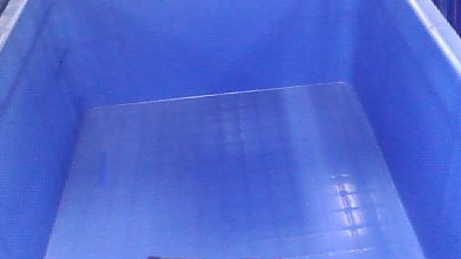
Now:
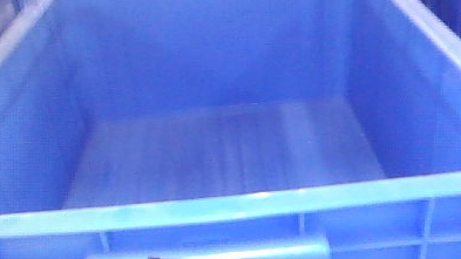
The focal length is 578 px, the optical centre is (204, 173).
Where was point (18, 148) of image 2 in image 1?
[8, 166]
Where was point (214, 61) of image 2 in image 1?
[212, 44]
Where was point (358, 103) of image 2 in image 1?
[364, 92]
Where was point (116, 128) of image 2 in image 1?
[111, 114]
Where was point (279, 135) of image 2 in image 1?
[282, 126]
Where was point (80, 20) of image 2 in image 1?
[68, 3]
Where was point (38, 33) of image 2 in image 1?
[23, 29]
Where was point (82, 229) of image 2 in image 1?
out of view
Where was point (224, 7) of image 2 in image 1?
out of view
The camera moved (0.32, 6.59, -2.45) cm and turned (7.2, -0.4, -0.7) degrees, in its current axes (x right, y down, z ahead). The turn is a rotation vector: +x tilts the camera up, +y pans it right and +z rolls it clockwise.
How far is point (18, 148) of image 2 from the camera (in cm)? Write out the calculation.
Same point in image 1: (8, 166)
Lens distortion: small
Without the rotation = (8, 166) rotated by (-7.2, 0.4, 0.7) degrees = (11, 236)
Shift in y = 236 - 148 = 88 px
Pixels from centre = 236 - 173 = 63 px
Depth = (focal length * move down - pixels from centre * move ahead) / shift = (578 * 6.59 - 63 * (-2.45)) / 88 = (3809.02 - (-154.35)) / 88 = 3963.37 / 88 = 45.0 cm
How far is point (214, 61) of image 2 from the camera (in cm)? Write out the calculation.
Same point in image 1: (212, 44)
Lens distortion: small
Without the rotation = (212, 44) rotated by (-7.2, 0.4, 0.7) degrees = (217, 119)
Shift in y = 119 - 61 = 58 px
Pixels from centre = 119 - 173 = -54 px
Depth = (focal length * move down - pixels from centre * move ahead) / shift = (578 * 6.59 - (-54) * (-2.45)) / 58 = (3809.02 - 132.3) / 58 = 3676.72 / 58 = 63.4 cm
